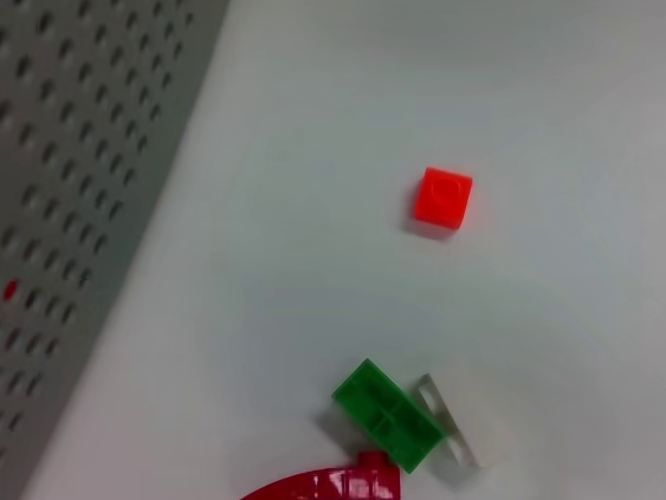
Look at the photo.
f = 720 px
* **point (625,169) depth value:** 0.236 m
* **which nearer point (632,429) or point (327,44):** point (632,429)
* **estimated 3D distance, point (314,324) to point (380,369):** 0.025 m
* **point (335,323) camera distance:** 0.230 m
